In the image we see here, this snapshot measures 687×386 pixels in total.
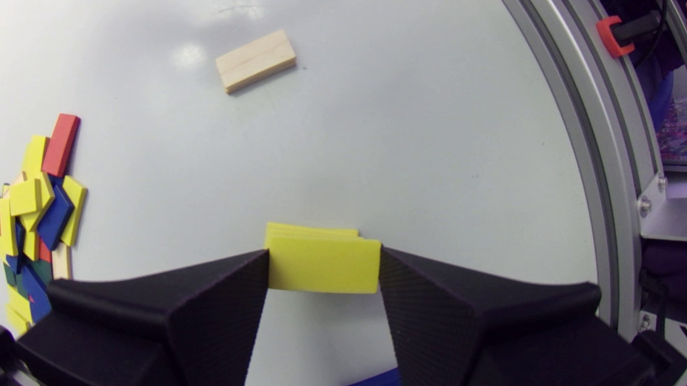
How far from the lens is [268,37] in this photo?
137 millimetres

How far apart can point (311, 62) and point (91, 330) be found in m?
0.149

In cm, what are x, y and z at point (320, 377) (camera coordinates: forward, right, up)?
(14.4, -1.1, -10.3)

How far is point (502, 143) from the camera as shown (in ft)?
0.502

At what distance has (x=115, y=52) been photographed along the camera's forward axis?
137 millimetres

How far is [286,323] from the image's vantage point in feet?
0.469

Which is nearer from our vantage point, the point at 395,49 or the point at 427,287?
the point at 427,287

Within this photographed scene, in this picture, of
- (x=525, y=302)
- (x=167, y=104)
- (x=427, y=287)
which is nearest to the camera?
(x=525, y=302)

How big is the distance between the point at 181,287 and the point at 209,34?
14.4 cm

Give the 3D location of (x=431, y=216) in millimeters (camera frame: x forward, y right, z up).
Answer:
(149, 46, -13)

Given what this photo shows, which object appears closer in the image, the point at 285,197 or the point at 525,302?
the point at 525,302

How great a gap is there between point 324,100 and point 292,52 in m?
0.030

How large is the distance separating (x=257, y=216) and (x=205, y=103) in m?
0.066

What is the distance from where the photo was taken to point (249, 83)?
14.2cm

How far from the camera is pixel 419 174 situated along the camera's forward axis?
149mm

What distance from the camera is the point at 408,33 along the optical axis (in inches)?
5.92

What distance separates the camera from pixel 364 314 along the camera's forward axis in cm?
14.6

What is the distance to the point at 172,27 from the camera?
0.460 ft

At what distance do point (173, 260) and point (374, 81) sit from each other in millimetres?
144

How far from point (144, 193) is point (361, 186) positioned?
0.387 ft

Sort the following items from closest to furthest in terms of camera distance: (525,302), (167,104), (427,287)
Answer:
1. (525,302)
2. (427,287)
3. (167,104)

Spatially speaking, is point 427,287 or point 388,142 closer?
point 427,287

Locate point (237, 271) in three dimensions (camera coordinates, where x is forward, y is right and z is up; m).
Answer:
(0.092, -0.035, -0.026)
